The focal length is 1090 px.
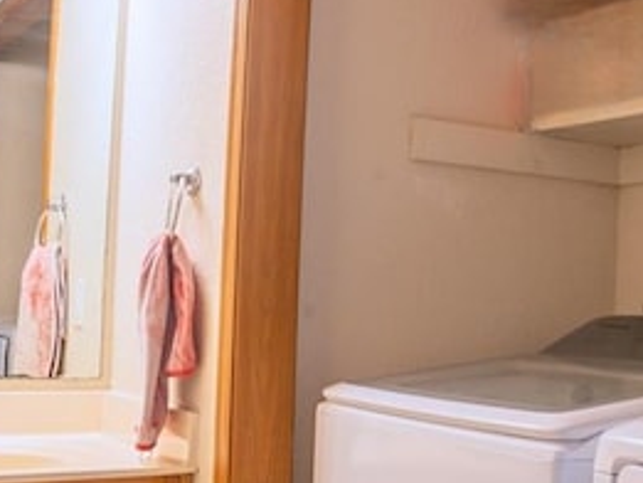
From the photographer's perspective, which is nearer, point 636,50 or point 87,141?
point 636,50

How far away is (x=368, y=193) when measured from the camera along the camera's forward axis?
212cm

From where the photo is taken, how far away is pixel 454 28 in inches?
87.9

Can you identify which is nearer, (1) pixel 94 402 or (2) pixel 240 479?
(2) pixel 240 479

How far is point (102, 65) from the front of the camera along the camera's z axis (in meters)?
2.68

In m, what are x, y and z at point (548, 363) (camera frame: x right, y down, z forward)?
(0.43, 0.23, 2.01)

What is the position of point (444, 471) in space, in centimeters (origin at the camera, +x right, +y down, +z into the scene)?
(17, 33, 153)

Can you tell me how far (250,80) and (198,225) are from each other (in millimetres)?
334

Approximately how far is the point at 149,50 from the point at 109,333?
66cm

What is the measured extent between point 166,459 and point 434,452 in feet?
2.57

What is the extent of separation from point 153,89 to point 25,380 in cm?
71

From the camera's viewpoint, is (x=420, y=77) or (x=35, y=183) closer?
(x=420, y=77)

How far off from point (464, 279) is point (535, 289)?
0.18 meters

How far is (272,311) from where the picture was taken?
77.7 inches

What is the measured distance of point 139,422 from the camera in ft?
7.61

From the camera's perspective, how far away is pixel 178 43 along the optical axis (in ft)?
7.78

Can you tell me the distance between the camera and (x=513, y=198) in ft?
7.43

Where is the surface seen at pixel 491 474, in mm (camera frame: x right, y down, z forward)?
(227, 312, 1430)

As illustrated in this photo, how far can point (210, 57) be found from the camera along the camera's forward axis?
86.0 inches

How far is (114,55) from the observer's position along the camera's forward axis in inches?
106

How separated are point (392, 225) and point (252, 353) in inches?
15.6
